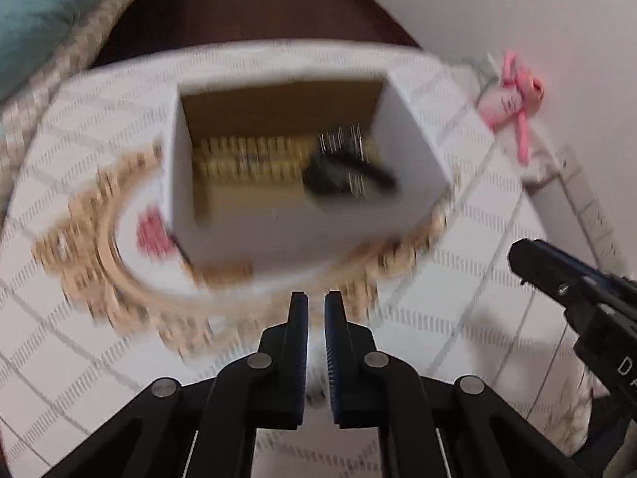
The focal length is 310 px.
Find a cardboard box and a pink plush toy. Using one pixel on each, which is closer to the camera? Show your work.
Cardboard box: at (242, 228), depth ≈ 16.6 cm
Pink plush toy: at (518, 94), depth ≈ 63.5 cm
Compare the depths: 16.6 < 63.5
Answer: cardboard box
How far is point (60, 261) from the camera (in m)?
0.190
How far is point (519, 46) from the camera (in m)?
0.640
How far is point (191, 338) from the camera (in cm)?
18.4
